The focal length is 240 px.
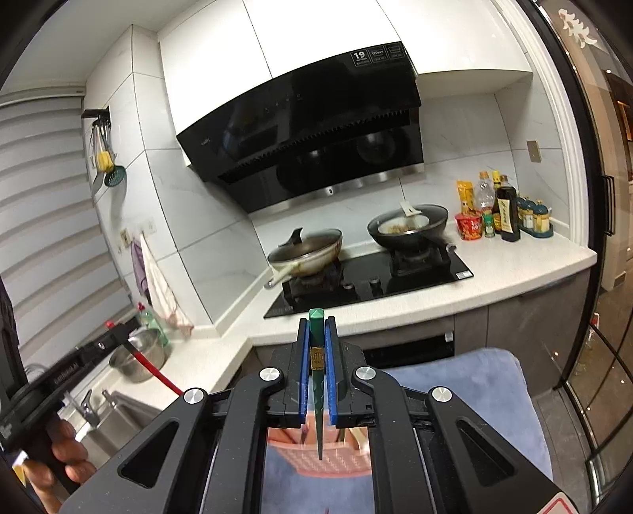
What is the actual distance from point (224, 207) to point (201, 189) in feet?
0.523

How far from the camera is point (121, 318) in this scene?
0.847 metres

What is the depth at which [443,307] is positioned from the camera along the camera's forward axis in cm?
62.0

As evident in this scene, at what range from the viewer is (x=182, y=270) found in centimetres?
77.6

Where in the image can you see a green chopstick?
(317, 395)

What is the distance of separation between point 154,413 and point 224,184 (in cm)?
96.2

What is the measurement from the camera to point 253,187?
1.062m

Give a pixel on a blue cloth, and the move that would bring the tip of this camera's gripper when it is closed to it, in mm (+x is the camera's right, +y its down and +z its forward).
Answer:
(474, 395), offset (317, 226, 240)

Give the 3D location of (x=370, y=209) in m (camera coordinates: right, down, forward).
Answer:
(0.252, -0.272, 1.139)

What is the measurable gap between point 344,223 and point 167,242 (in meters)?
0.809

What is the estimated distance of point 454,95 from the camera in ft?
2.678

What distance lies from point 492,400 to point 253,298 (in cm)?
101.6

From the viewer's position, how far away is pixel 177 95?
706 mm

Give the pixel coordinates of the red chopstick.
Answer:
(152, 367)

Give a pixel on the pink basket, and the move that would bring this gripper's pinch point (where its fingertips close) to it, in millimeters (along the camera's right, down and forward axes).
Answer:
(328, 463), offset (15, 280, 170)

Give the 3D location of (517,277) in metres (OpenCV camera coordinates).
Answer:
(0.606, 0.036, 0.561)

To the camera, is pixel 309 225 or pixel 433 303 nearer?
pixel 433 303

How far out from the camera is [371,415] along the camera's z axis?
62 millimetres

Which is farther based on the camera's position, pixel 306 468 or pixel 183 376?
pixel 183 376

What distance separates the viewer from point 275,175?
102.2 cm
